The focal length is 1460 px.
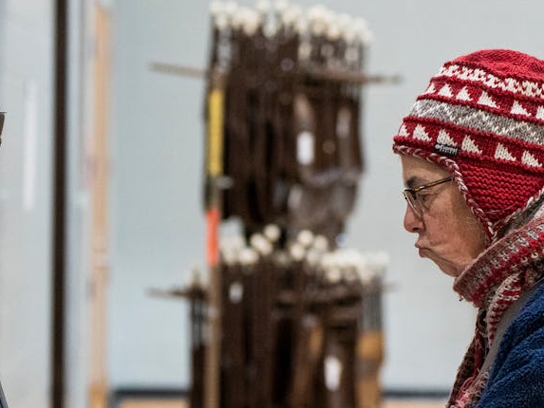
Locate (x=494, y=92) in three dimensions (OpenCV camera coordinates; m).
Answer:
(0.25, -0.13, 1.64)

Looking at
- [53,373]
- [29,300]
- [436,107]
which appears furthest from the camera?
[53,373]

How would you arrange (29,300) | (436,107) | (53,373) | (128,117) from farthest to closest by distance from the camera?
(128,117) > (53,373) > (29,300) > (436,107)

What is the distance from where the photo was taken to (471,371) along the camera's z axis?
1.81 meters

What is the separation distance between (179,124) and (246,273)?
439 cm

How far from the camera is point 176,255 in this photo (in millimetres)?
10431

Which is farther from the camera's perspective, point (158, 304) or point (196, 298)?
point (158, 304)

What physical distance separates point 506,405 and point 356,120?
16.2ft

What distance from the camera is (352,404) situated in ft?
20.6

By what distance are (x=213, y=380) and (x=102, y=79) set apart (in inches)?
139

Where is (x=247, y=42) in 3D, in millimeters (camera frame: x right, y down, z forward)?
(-102, -688, 6277)

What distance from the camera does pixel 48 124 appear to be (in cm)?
678

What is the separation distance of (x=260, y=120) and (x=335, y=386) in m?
1.17

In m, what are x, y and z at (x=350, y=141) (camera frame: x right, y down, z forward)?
(0.34, -0.27, 6.34)

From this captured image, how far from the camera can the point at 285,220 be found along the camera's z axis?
6.29 meters

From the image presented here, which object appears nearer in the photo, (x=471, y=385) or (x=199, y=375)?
(x=471, y=385)

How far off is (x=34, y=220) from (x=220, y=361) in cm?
97

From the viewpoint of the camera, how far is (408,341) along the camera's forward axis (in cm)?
1035

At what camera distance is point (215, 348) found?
20.4ft

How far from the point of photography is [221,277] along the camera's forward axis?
622cm

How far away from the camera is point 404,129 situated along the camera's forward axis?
68.8 inches

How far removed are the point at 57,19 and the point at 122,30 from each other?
3555 mm

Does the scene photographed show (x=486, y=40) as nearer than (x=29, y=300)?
No
